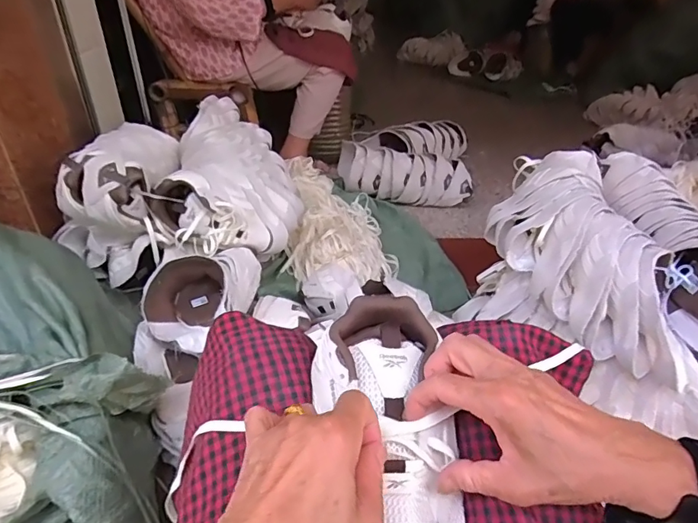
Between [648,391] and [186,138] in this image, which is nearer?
[648,391]

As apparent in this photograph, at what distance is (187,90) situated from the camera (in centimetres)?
134.3

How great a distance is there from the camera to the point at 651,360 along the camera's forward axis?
24.36 inches

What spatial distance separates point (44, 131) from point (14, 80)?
0.457 feet

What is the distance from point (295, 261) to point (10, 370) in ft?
1.969

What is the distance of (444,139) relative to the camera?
4.949 feet

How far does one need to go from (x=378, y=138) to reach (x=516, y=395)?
1277 millimetres

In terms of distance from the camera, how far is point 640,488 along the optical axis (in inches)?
10.16

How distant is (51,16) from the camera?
926 mm

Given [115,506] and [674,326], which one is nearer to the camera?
[115,506]

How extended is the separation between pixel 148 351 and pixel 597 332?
658mm

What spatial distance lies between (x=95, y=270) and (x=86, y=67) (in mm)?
598

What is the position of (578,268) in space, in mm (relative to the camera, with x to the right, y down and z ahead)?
(344, 10, 679)

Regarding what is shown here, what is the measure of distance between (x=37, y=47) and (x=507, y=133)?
194.6 centimetres

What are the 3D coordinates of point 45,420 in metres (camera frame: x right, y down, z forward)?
(-0.339, 0.178, 0.543)

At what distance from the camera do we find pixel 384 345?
14.54 inches

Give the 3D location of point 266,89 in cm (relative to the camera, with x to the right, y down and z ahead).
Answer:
(-22.9, -48.6, 132.9)

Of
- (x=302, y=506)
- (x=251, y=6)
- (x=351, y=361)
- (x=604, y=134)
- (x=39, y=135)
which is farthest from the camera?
(x=604, y=134)

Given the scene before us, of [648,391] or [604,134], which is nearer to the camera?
[648,391]

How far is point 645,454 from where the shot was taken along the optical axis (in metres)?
0.266

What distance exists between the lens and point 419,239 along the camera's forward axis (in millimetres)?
1154

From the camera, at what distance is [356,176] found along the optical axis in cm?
132.0

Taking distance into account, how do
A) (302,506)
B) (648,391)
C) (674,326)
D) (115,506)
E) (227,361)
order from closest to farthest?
1. (302,506)
2. (227,361)
3. (115,506)
4. (648,391)
5. (674,326)
